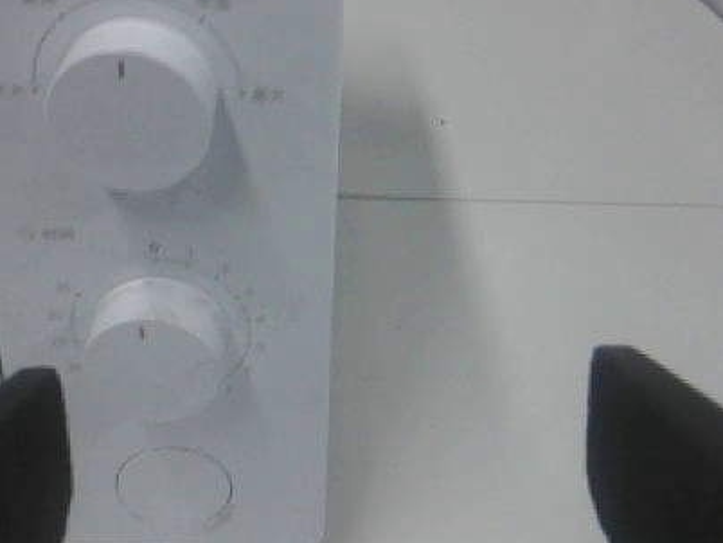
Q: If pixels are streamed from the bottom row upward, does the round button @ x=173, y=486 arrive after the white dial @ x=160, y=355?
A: no
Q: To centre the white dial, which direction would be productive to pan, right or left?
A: left
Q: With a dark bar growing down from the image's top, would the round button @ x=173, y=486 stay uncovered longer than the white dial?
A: yes
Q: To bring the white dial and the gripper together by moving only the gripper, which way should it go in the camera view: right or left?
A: left
